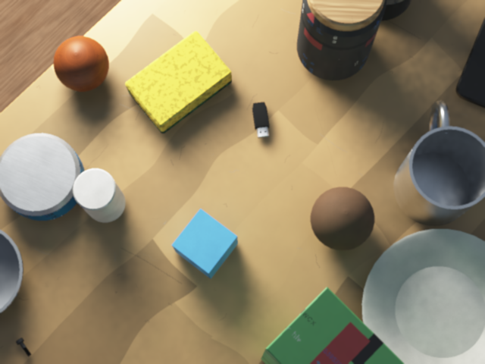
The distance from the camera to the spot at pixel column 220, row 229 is 32 inches.
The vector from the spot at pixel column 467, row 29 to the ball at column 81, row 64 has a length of 16 inches.
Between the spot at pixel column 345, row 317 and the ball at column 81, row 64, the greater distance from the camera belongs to the ball at column 81, row 64.
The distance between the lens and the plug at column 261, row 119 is 34 inches.
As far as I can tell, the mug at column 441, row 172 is 34 inches from the camera.
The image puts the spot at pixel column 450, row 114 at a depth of 34 inches.
